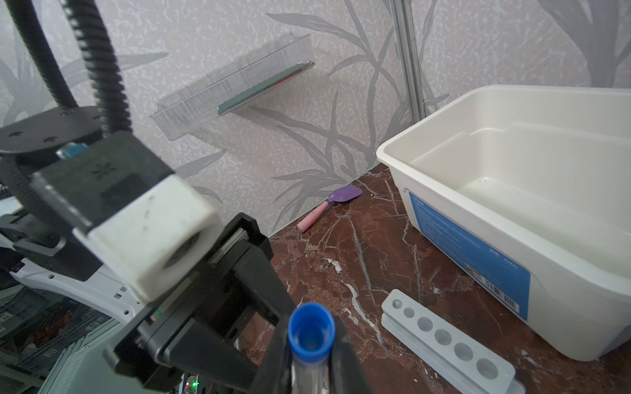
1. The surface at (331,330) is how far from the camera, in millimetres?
75 mm.
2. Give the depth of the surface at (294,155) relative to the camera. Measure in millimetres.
674 mm.
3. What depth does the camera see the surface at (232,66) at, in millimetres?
535 mm.
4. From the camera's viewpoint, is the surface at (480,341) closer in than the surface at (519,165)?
Yes.
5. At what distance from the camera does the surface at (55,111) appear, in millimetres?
145 mm.
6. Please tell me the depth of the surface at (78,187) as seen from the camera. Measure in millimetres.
64 mm.
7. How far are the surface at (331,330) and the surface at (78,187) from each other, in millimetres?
87 mm.
